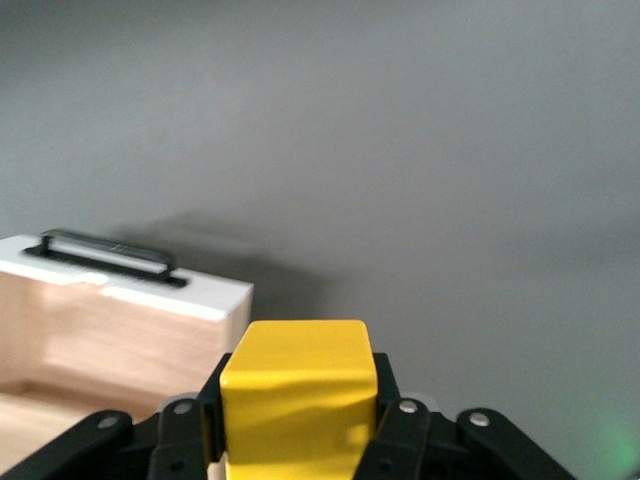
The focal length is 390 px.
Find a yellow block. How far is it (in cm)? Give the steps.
Pixel: (298, 380)
Edge pixels: (223, 400), (375, 400)
Apparent size = 375 − 223 = 152 px
True size ≈ 4.9 cm
Distance from the camera = focal length × true size / apparent size = 390 × 4.9 / 152 = 12.6 cm
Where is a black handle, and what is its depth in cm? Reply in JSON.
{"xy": [101, 244], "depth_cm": 49.3}
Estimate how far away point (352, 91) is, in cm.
47.5
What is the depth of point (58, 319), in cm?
51.6
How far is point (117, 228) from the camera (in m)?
0.58
